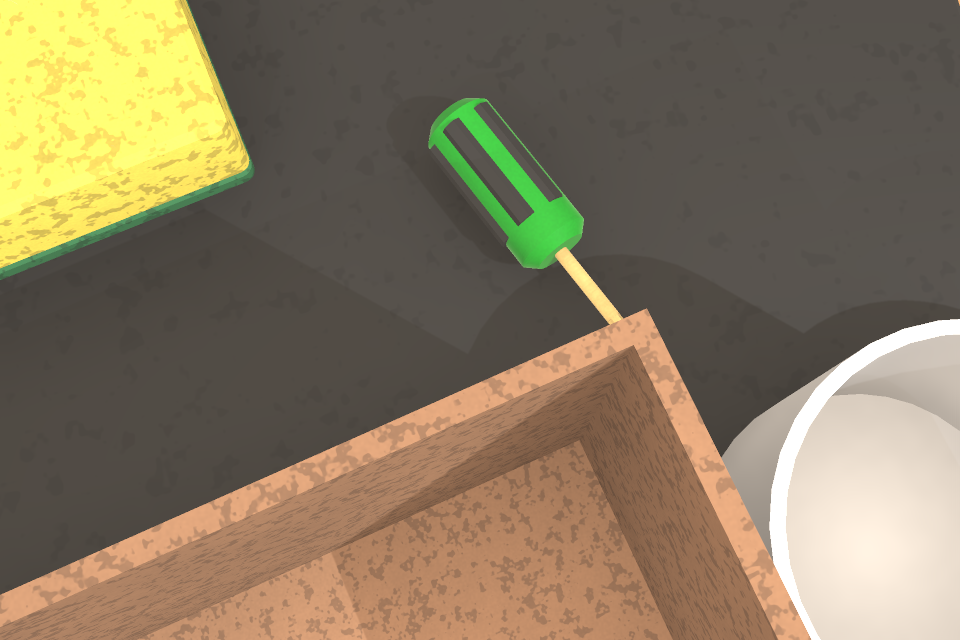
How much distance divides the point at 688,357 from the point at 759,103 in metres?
0.075

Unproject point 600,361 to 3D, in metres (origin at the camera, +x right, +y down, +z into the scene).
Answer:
(0.019, 0.006, 0.173)

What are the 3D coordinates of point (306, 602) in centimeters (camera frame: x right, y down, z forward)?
(-4.3, 7.0, 27.7)

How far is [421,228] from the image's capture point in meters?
0.302

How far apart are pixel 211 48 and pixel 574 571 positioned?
6.86 inches

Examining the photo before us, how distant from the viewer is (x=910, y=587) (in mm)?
275

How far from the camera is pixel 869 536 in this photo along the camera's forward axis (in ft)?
0.911

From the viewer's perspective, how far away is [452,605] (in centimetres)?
27.6

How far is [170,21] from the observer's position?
27.7 cm

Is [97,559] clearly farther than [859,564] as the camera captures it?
No

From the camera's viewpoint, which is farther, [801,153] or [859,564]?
[801,153]

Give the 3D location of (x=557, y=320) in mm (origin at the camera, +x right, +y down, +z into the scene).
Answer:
(20, 0, 296)

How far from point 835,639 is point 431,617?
98 mm

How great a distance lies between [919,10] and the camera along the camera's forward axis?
0.314 metres

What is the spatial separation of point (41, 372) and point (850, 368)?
20.2 cm

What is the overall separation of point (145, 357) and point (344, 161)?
0.075m

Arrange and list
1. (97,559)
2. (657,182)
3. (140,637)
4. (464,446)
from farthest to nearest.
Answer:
1. (657,182)
2. (140,637)
3. (464,446)
4. (97,559)

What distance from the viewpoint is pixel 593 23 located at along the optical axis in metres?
0.315

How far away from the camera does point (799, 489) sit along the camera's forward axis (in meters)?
0.281

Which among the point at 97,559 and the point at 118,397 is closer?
the point at 97,559

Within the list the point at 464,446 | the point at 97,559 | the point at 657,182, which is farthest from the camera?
the point at 657,182

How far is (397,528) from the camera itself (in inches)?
11.06
